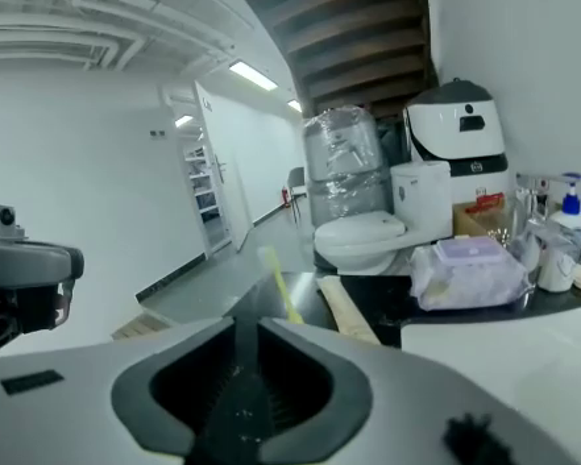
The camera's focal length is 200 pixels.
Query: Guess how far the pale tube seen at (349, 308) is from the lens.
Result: Maybe 29.3 centimeters.
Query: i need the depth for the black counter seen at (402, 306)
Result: Approximately 29.7 centimeters.
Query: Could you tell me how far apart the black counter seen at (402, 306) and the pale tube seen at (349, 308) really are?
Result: Roughly 8.7 centimeters.
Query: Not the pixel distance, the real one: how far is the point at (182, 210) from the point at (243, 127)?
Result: Just about 201.7 centimeters.
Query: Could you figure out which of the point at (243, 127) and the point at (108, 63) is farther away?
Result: Farther: the point at (243, 127)
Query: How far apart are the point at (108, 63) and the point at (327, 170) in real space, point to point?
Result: Best guess: 218.9 centimeters.
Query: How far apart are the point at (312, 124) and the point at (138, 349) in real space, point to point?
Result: About 140.1 centimeters apart.
